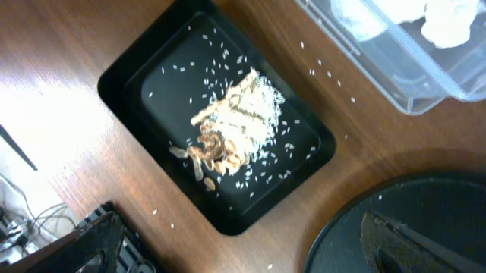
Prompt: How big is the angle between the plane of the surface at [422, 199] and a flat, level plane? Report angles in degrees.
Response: about 2 degrees

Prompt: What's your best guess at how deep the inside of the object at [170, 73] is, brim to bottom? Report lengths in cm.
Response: about 3.0 cm

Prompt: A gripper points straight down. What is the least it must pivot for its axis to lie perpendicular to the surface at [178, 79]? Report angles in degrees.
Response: about 0 degrees

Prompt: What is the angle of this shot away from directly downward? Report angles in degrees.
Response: about 6 degrees

